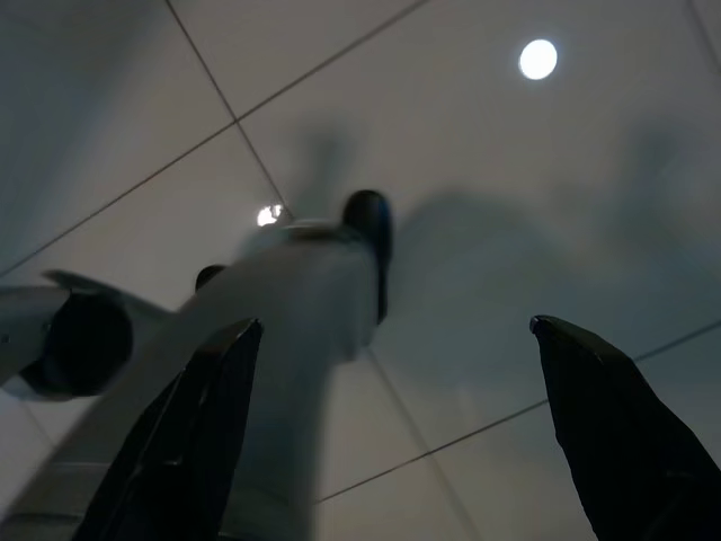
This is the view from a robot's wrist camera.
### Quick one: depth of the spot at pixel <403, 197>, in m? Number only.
0.597

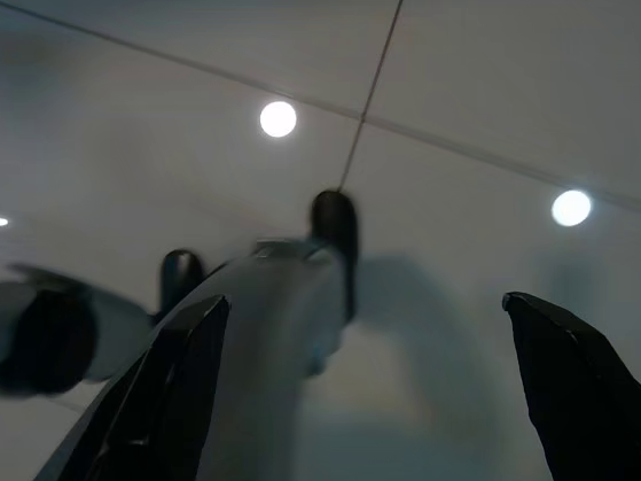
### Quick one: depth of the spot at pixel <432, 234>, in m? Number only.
0.606

